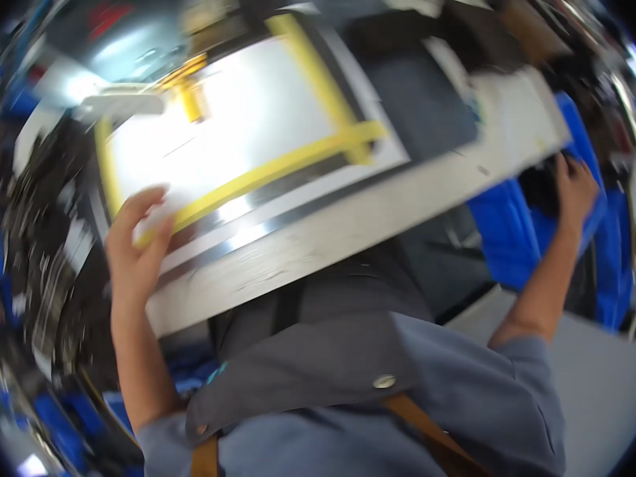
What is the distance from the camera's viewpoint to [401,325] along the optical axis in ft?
0.678

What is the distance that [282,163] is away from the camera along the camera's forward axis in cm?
28.0

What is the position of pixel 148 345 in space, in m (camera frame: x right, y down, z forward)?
(-0.206, 0.130, 0.224)

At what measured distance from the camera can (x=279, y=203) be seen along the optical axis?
0.948 ft

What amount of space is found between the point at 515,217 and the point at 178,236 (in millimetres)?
577

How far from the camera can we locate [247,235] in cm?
29.2

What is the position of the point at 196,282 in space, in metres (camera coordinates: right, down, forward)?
(-0.161, 0.058, 0.294)

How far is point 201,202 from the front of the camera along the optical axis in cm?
27.8

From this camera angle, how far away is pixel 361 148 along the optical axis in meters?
0.282

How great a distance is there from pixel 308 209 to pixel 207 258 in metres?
0.144

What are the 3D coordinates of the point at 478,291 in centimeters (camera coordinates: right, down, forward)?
(82.4, 27.0, 104.0)

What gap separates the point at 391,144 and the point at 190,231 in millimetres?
278

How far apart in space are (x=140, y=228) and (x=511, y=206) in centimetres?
61.3

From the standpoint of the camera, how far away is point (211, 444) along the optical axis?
0.142 metres

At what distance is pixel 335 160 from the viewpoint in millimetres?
282

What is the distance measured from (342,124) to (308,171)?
0.245 ft

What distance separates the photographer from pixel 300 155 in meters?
0.280
